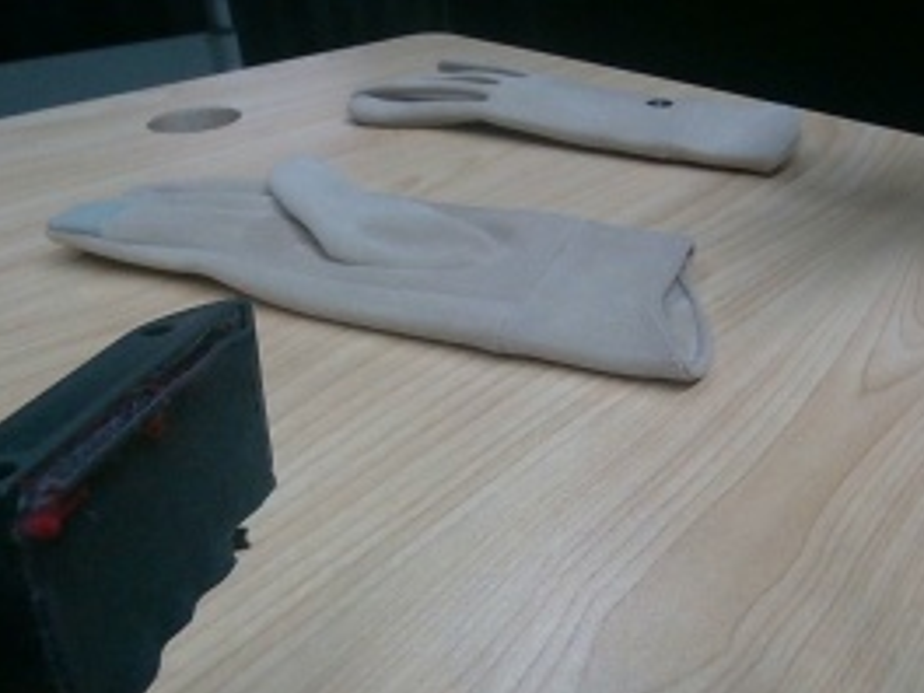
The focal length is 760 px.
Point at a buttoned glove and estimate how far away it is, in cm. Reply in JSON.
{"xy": [596, 124], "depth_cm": 38.5}
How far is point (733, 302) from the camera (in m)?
0.260
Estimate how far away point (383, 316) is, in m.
0.242
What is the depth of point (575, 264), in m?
0.276
